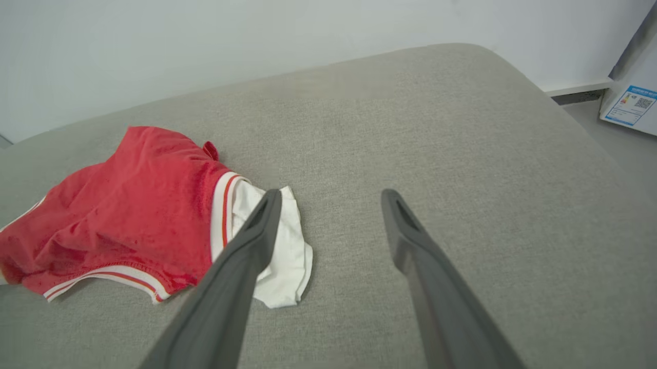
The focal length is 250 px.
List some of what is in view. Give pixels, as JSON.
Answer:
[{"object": "blue label", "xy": [634, 102]}]

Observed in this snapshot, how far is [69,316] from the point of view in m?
0.23

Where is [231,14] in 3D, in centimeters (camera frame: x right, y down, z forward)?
(-21.0, -36.6, 53.7)

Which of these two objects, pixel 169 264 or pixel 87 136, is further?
pixel 87 136

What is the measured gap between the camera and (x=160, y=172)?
9.02 inches

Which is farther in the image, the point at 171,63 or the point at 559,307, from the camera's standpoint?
the point at 171,63

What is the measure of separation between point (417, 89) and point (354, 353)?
0.33 m

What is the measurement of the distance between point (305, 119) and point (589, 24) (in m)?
0.78

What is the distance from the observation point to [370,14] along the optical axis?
1.812ft

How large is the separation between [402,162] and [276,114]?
197 mm

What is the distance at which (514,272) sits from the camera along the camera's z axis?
20.2cm

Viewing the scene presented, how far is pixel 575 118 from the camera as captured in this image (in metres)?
0.71

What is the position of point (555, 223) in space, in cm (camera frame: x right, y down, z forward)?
(20.4, 3.8, 21.7)

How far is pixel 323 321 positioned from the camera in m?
0.20

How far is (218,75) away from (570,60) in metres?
0.94

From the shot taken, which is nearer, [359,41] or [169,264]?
[169,264]

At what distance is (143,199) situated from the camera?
8.85 inches

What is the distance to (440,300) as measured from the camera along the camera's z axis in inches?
2.54
